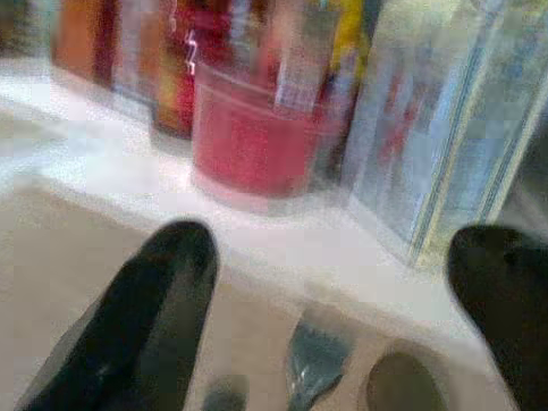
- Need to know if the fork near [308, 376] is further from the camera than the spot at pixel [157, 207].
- No.
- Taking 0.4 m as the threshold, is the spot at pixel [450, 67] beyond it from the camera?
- No.
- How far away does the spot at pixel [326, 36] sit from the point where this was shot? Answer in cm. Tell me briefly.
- The spot at pixel [326, 36] sits 31 cm from the camera.
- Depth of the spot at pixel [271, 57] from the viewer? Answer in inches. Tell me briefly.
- The spot at pixel [271, 57] has a depth from the camera of 12 in.
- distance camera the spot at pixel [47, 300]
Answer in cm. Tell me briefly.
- Seen from the camera, the spot at pixel [47, 300] lies at a depth of 19 cm.
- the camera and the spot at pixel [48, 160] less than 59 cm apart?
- Yes.
